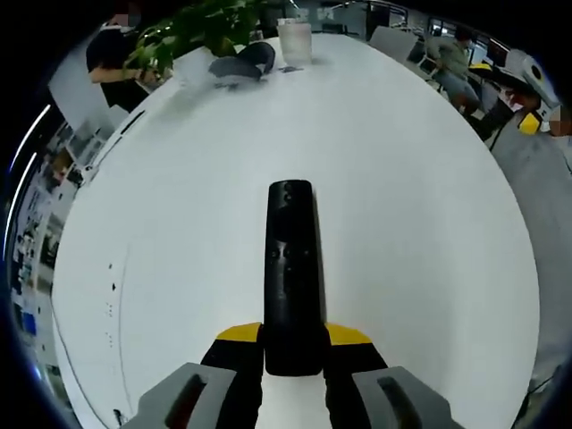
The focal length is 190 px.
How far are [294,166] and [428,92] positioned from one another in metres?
0.40

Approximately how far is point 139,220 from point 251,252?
17.4 cm

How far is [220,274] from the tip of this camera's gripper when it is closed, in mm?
67

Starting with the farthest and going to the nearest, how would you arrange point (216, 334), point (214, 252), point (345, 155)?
point (345, 155) → point (214, 252) → point (216, 334)

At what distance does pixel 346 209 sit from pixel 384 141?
114 mm

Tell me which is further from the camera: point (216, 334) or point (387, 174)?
point (387, 174)

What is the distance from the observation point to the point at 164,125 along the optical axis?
28.9 cm

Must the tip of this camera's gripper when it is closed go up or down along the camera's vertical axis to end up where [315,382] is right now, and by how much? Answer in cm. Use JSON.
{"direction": "down", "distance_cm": 6.2}

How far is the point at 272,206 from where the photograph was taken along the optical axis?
0.14 metres

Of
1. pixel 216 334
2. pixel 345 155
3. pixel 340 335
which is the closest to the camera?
pixel 340 335

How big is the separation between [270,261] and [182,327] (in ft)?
0.35

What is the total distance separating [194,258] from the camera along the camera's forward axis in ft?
0.51

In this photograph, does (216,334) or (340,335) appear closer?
(340,335)

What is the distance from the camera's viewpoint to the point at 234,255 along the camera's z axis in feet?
0.50

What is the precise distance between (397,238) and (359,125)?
155 mm

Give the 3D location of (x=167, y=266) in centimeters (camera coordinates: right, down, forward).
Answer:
(-12.9, 3.7, 15.5)

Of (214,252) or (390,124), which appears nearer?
(214,252)

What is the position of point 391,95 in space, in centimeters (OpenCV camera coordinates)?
(17.2, -24.4, 24.7)

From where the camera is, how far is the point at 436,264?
13.0cm

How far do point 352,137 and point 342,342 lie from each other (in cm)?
20.8

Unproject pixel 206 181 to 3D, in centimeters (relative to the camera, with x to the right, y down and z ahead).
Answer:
(-10.1, -5.4, 19.3)

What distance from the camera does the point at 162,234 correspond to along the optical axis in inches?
6.76

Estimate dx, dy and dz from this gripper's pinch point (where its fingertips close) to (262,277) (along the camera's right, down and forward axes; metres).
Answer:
(-0.024, -0.013, 0.019)

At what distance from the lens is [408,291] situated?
12.5cm

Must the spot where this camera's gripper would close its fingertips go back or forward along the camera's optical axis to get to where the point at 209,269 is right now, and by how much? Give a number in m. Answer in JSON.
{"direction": "forward", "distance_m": 0.026}

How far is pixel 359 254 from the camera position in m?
0.14

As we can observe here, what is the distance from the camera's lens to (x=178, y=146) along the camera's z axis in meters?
0.24
